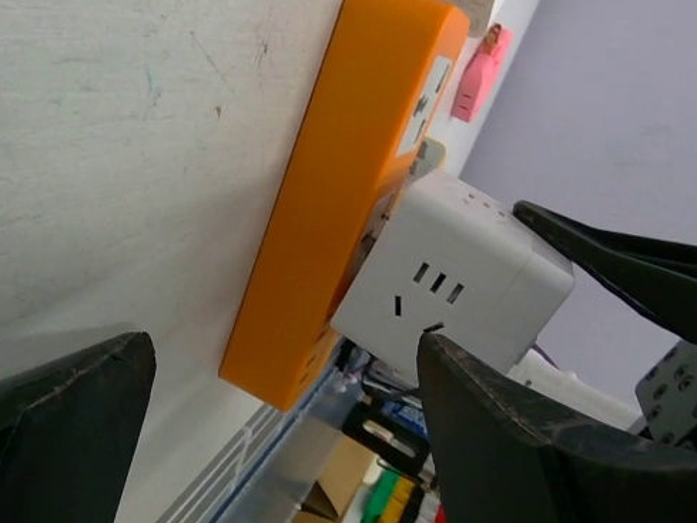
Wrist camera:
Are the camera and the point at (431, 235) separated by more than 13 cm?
yes
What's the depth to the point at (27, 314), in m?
0.101 m
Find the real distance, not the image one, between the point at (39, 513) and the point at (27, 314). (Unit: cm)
3.6 cm
